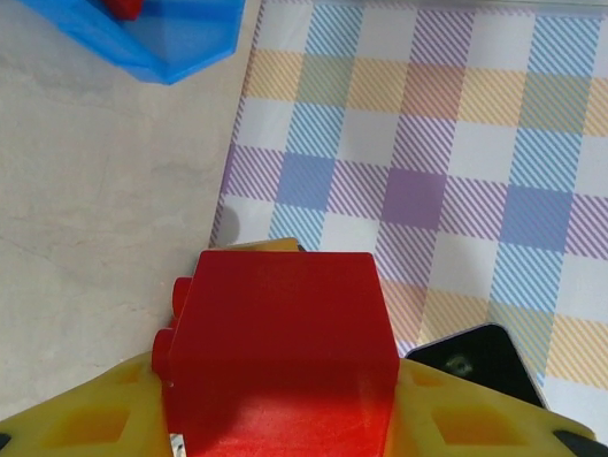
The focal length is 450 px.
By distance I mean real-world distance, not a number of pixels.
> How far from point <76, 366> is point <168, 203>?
About 21.3 cm.
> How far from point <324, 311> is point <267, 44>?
About 78.2 cm.
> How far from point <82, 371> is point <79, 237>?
About 14.4 cm.
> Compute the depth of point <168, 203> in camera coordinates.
About 55.3 cm.
